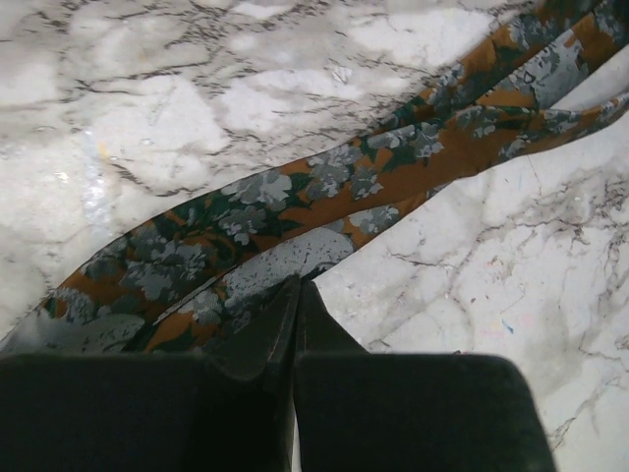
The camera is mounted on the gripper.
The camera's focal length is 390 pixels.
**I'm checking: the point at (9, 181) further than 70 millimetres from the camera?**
Yes.

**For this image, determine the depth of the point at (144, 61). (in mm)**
Approx. 130 millimetres.

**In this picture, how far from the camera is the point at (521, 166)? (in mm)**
Approx. 194 millimetres.

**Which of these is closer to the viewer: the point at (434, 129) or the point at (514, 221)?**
The point at (434, 129).

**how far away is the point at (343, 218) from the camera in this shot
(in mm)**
Approx. 157 millimetres.

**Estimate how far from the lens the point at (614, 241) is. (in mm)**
Approx. 223 millimetres.

